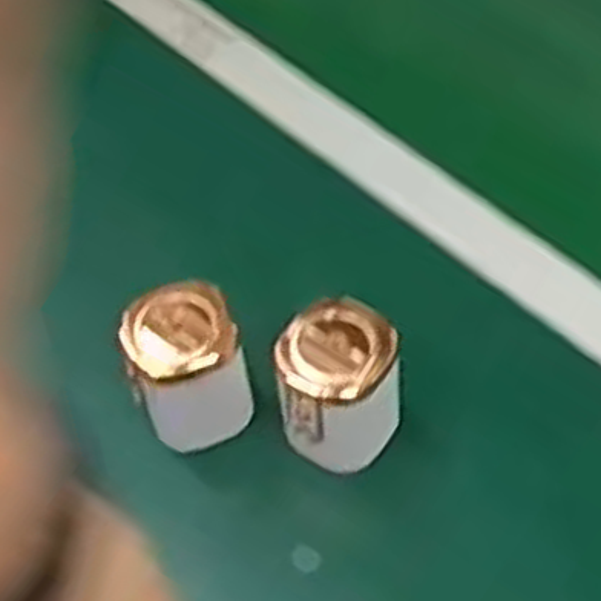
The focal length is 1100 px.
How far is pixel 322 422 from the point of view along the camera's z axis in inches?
21.70

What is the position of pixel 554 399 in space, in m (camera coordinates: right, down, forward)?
(0.138, 0.054, 0.594)

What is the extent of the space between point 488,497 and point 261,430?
129mm

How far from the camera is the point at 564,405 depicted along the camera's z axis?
593 mm

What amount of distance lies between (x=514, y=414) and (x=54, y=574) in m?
0.412

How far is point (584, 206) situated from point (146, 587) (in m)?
0.632

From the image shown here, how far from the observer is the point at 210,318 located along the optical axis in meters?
0.553

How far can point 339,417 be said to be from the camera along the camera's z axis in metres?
0.557

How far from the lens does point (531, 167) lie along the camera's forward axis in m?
0.875

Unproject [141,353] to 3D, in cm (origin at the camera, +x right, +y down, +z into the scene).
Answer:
(-7.7, 2.7, 54.3)

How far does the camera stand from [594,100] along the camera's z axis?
85.9 cm

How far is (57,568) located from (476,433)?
40.7cm

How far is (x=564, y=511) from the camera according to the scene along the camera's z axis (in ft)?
1.900

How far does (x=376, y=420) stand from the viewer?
567 millimetres

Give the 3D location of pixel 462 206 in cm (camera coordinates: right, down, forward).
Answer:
(9.4, -5.4, 64.2)

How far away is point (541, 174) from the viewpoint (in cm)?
87.4

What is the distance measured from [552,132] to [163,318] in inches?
17.31
